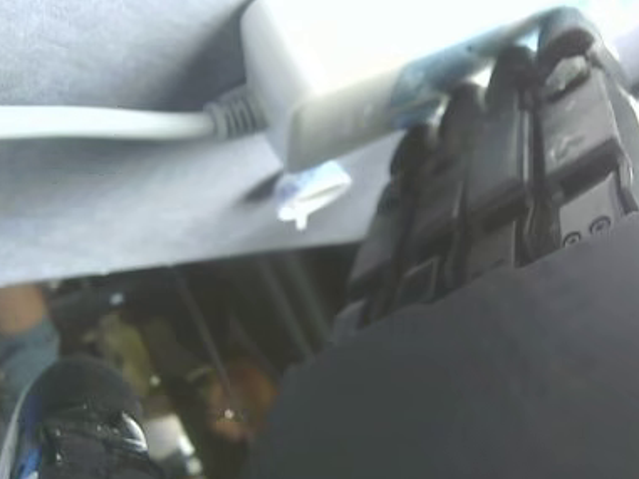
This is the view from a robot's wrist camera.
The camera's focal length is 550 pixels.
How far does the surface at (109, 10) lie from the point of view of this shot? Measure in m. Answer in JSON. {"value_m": 0.124}
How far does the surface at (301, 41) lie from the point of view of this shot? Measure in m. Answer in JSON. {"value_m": 0.116}
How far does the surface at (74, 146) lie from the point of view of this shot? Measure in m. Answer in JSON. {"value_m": 0.171}
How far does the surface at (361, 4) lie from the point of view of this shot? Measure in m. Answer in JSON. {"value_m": 0.120}
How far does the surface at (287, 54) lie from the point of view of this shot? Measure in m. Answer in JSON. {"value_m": 0.116}
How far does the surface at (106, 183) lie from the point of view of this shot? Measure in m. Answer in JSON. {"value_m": 0.205}
